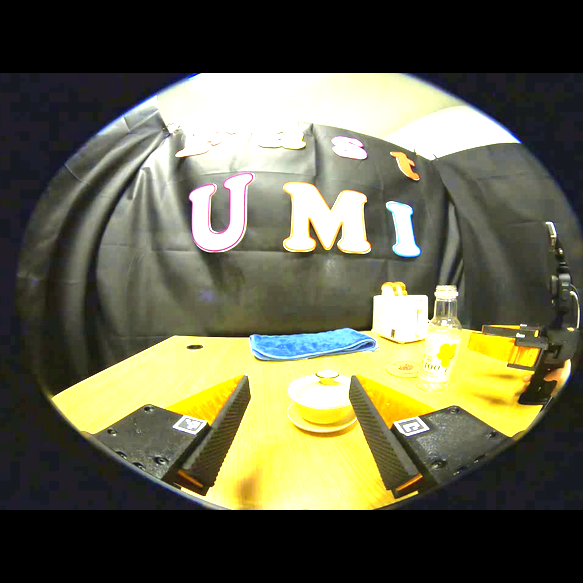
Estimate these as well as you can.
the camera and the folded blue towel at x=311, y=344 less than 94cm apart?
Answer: yes
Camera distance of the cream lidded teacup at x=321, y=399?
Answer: 16.2cm
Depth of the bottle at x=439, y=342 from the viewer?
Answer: 20.6cm
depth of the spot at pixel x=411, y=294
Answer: 67.9cm
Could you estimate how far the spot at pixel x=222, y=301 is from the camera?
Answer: 63.6cm
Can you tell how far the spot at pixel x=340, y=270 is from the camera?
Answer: 66.5cm
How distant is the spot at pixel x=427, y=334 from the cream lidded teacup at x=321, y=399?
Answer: 19.2cm
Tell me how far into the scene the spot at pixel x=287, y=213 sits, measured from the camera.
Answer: 64.0cm
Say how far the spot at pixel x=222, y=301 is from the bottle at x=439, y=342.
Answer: 61.9cm
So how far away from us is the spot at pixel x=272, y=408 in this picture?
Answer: 22.2cm
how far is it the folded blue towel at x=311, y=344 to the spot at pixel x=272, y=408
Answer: 26.6cm
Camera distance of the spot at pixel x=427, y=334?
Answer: 23.0cm
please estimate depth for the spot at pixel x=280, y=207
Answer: 63.7cm
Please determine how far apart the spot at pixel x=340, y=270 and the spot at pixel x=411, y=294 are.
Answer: 32.6cm
